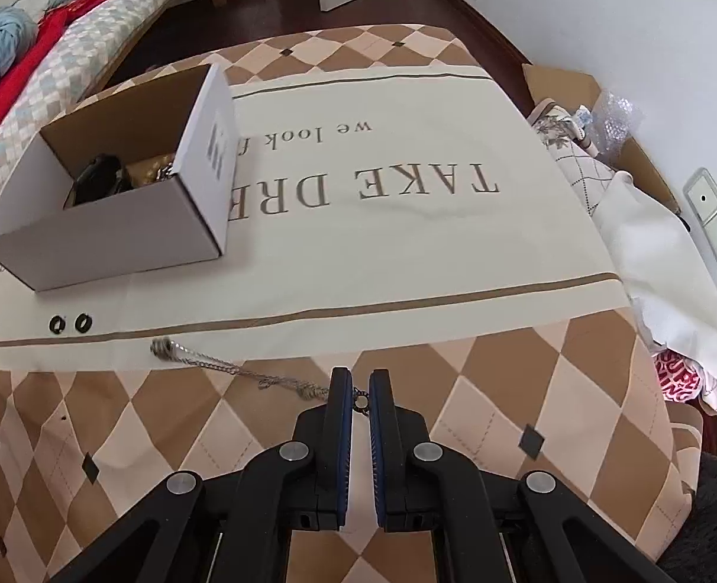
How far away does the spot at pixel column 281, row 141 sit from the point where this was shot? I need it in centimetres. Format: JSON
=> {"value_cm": 26.0}
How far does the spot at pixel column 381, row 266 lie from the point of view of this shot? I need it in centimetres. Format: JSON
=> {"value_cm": 20.7}
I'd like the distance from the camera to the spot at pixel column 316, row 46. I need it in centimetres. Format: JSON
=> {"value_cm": 33.3}
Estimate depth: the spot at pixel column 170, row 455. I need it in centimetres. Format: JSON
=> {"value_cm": 16.0}
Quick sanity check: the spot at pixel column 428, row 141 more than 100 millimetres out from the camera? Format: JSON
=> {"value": true}
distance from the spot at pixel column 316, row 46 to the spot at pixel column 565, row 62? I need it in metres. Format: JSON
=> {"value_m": 0.908}
